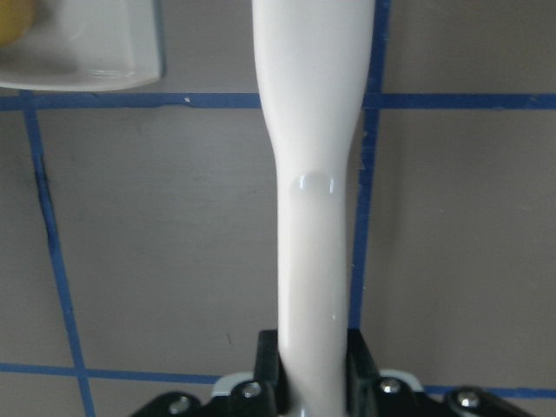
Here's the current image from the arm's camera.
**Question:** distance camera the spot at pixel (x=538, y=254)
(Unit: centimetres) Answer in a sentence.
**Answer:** The spot at pixel (x=538, y=254) appears at a camera distance of 28.6 centimetres.

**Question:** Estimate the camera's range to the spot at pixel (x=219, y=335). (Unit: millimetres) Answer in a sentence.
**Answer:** The camera is separated from the spot at pixel (x=219, y=335) by 335 millimetres.

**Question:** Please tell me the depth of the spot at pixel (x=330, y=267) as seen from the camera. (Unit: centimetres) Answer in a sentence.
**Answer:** The camera is separated from the spot at pixel (x=330, y=267) by 13.5 centimetres.

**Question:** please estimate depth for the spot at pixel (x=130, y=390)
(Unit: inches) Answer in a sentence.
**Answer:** The distance between the lens and the spot at pixel (x=130, y=390) is 14.3 inches.

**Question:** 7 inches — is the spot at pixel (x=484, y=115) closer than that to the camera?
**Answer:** No.

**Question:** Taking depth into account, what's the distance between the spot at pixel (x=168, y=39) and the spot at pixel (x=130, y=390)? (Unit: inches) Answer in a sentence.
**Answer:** A string stretched from the spot at pixel (x=168, y=39) to the spot at pixel (x=130, y=390) would measure 11.8 inches.

